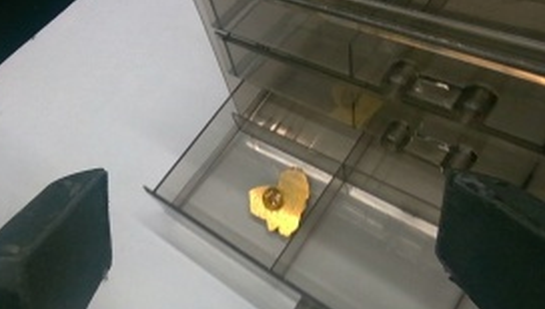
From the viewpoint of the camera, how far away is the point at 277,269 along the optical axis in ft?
0.698

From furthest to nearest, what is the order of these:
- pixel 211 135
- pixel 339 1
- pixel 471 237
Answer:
pixel 211 135 → pixel 339 1 → pixel 471 237

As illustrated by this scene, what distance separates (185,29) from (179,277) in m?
0.195

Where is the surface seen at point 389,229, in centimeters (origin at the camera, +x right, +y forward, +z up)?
(5.6, 21.4, -3.6)

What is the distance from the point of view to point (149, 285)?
220mm

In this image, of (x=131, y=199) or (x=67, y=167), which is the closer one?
(x=131, y=199)

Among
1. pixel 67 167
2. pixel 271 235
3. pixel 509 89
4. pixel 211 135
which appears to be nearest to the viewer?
pixel 509 89

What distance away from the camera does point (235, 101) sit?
0.808 feet

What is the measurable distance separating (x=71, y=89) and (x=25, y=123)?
4.2 centimetres

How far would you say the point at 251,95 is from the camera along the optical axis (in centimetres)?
25.4

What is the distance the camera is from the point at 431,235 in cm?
20.9

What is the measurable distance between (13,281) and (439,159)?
0.153 m

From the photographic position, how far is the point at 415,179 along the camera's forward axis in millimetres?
225

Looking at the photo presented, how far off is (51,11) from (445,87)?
36.6 cm

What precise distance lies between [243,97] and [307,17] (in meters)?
0.091

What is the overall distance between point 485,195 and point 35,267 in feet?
0.258

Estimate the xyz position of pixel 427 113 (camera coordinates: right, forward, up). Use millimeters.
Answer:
(57, 168, 15)

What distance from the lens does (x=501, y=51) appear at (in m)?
0.132

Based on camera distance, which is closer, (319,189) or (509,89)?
(509,89)

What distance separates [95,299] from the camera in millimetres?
220

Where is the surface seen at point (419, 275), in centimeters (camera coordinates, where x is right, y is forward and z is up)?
(6.5, 20.0, -5.4)

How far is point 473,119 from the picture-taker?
0.513ft

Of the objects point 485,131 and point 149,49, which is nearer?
point 485,131
